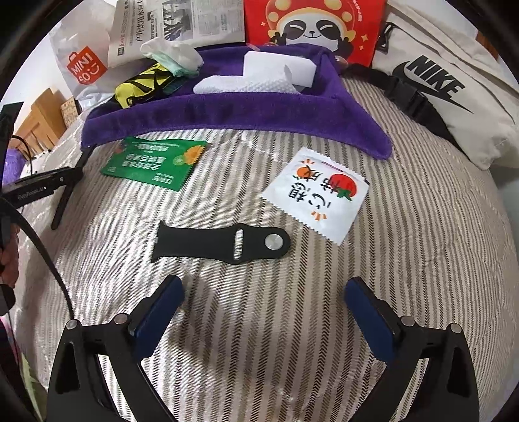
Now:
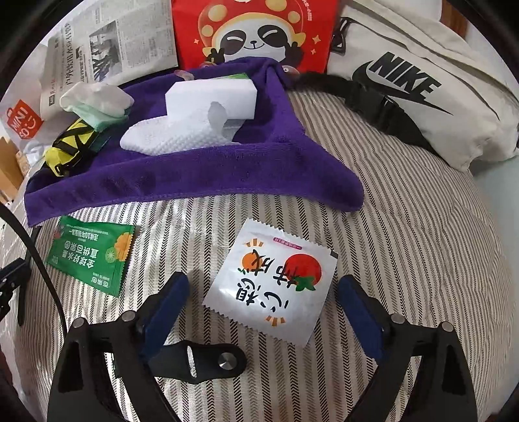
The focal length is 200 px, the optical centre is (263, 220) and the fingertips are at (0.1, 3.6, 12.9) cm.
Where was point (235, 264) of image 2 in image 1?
[291, 173]
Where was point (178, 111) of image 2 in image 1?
[253, 69]
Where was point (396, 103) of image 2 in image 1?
[426, 98]
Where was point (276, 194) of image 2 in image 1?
[325, 138]
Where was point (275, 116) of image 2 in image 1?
[328, 87]
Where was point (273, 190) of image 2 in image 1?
[323, 134]
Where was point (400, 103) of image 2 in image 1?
[429, 98]
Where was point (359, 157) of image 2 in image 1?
[391, 131]
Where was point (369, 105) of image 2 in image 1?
[403, 95]
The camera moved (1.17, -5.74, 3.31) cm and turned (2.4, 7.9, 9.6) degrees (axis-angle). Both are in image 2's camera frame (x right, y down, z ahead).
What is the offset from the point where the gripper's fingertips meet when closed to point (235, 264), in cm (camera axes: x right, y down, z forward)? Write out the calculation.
Match in image 1: (291, 173)
Lens distortion: small
With the camera's turn undone = (291, 173) rotated by (-2.4, -7.9, -9.6) degrees = (256, 180)
Disparity in y = 180 - 264 = -84 px
Pixels from centre = 180 - 220 = -40 px
Depth = (focal length × move down - pixels from centre × move ahead) / disparity = (200 × (-5.74) - (-40) × 3.31) / (-84) = (-1148 - (-132.4)) / (-84) = -1015.6 / (-84) = 12.1 cm
Right of the camera = (x - centre x) × depth / focal length = (235 - 263) × 12.1 / 200 = -1.7 cm
Down from the camera = (y - centre y) × depth / focal length = (264 - 220) × 12.1 / 200 = 2.7 cm
Offset = (right, down, depth) - fingertips = (-1.7, 2.7, 12.1) - (0.1, 3.6, 12.9) = (-1.8, -0.9, -0.8) cm
Between the fingers? maybe
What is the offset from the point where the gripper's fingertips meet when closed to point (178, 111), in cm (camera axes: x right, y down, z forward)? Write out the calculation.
Match in image 1: (253, 69)
Lens distortion: too large to triangulate
Estimated depth ≈ 14.1 cm
Right of the camera ≈ -7.3 cm
Down from the camera ≈ -9.3 cm
Offset = (right, down, depth) - fingertips = (-7.3, -9.3, 14.1) - (0.1, 3.6, 12.9) = (-7.4, -12.9, 1.2) cm
Between the fingers? no
